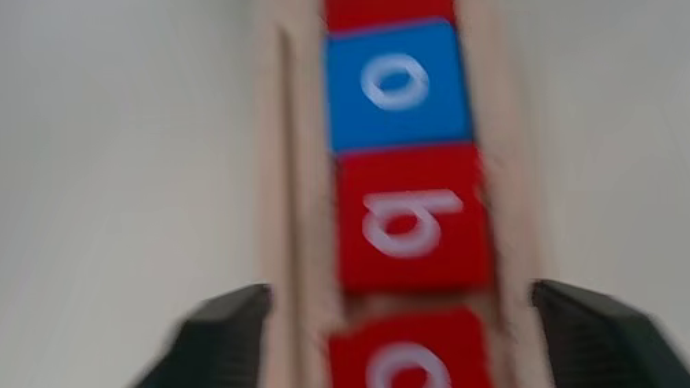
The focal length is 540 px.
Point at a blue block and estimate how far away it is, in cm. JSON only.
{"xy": [394, 78], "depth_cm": 11.5}
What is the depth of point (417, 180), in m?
0.11
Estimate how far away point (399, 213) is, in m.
0.11
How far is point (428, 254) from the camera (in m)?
0.10
